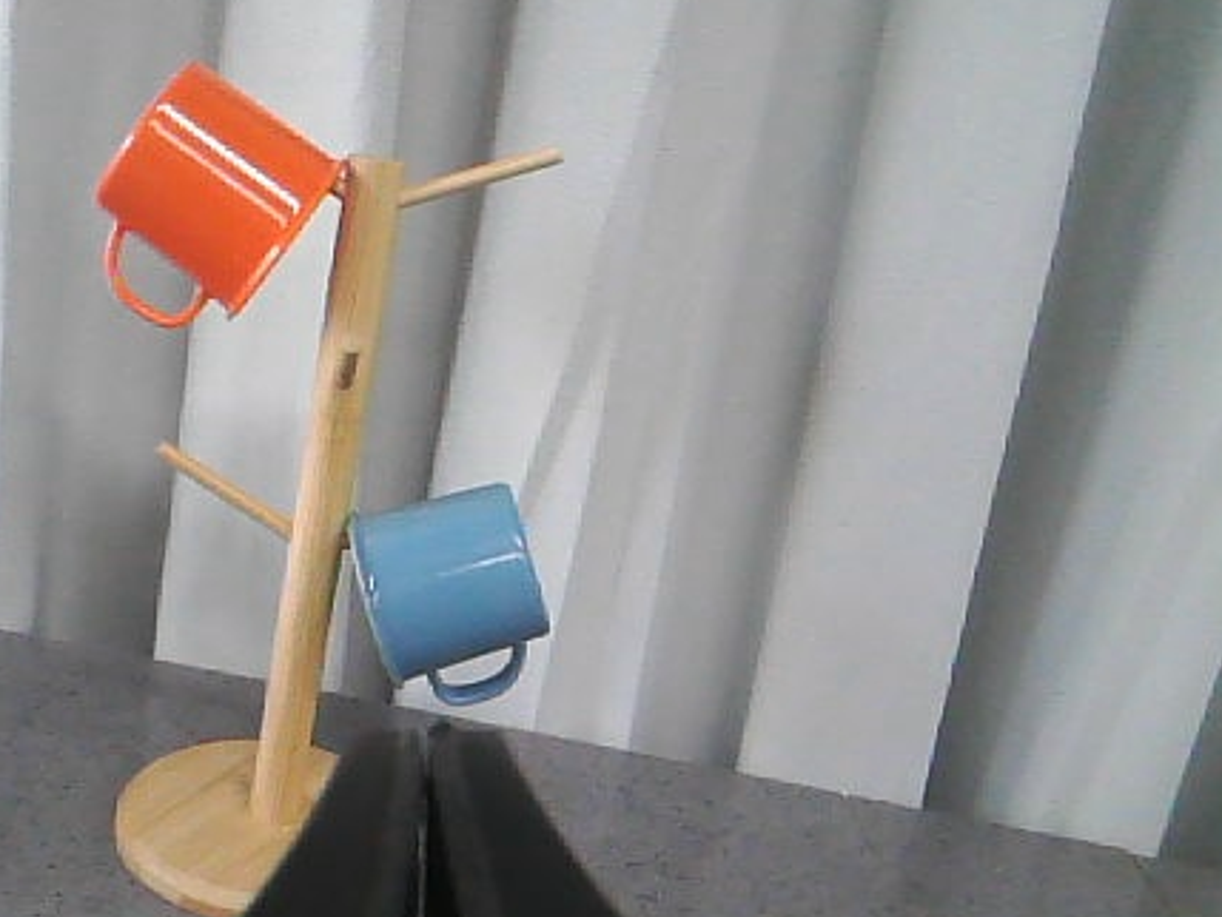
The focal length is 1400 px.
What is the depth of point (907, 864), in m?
0.672
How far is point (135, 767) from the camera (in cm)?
64.2
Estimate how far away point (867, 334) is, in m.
0.661
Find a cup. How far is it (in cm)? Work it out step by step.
Pixel: (448, 585)
Edges: (372, 619), (535, 578)
Span in the image = sqrt((535 - 372)^2 + (619 - 578)^2) = 168 px
Real span ≈ 6.6 cm
Distance = focal length * real span / span in the image = 1400 * 6.6 / 168 = 55.0 cm
